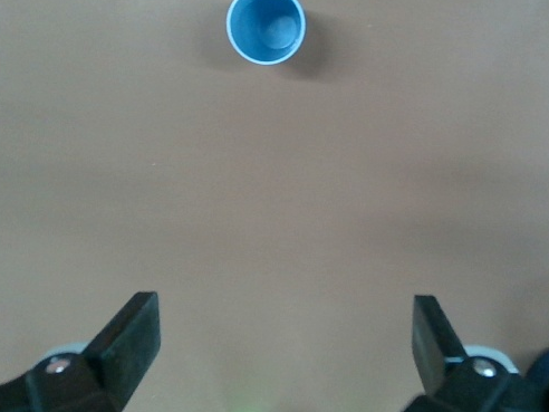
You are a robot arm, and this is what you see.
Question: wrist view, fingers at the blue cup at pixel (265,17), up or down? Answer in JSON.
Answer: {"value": "up"}

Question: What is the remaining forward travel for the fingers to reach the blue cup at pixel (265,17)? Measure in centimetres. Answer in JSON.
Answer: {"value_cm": 39.0}

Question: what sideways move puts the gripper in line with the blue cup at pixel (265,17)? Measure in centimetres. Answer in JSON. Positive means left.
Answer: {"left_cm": 5.1}

